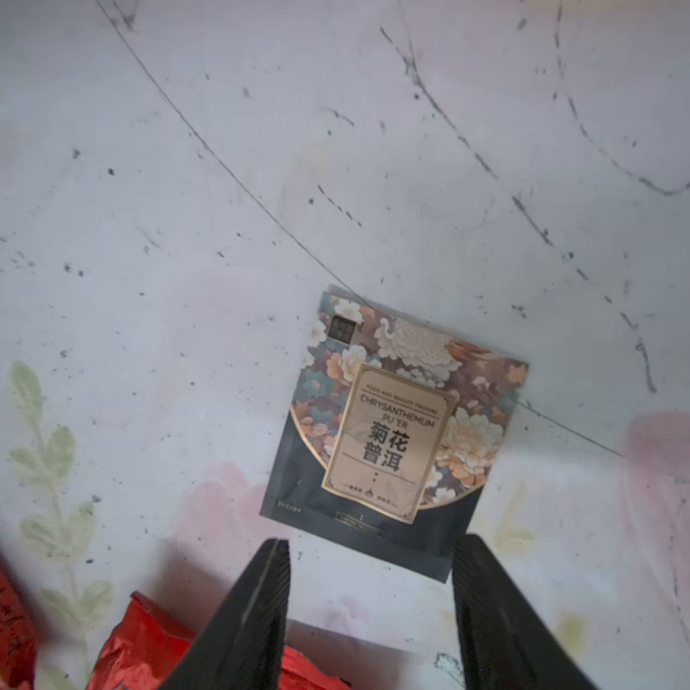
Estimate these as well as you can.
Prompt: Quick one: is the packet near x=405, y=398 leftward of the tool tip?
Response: no

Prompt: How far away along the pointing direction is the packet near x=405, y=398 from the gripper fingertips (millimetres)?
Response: That'd be 60 millimetres.

